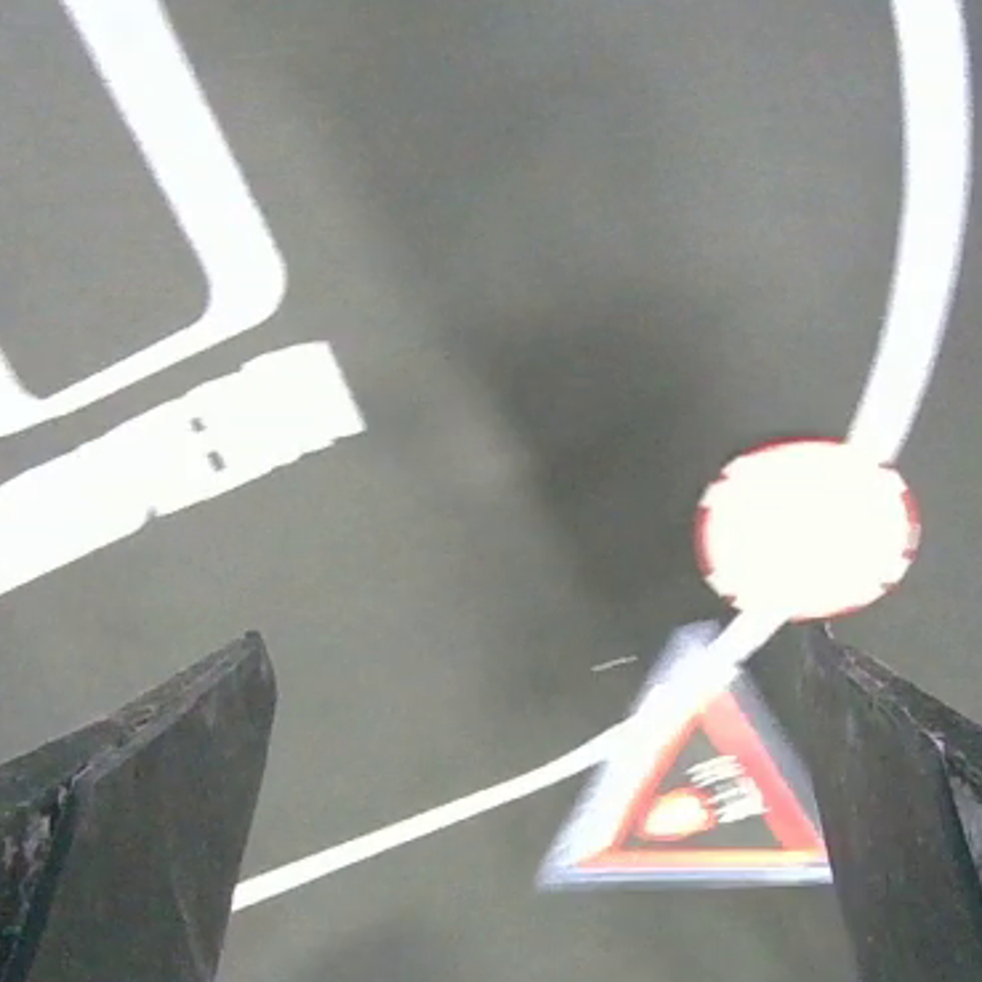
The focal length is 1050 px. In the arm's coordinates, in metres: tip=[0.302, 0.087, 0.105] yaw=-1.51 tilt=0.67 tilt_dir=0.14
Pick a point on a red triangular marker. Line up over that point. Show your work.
Red triangular marker: at (703, 802)
Where the gripper would land: (573, 535)
Error right in the image ≈ 0.030 m
Error up in the image ≈ -0.064 m
Image right, in the arm's axes = (cos(yaw), sin(yaw)) = (cos(-1.51), sin(-1.51)) = (0.061, -0.998)
Image up, in the arm's axes = (-sin(yaw), cos(yaw)) = (0.998, 0.061)
Move = error right · image right + error up · image up = 0.030 · (0.061, -0.998) + (-0.064) · (0.998, 0.061) = (-0.062, -0.034) m
New position = tip + move = (0.302, 0.087) + (-0.062, -0.034) = (0.240, 0.053) m
Length of the move = √((-0.062)² + (-0.034)²) = 0.071 m
Lined up before moving (within 0.02 m)? 0.071 ≥ 0.02, so no
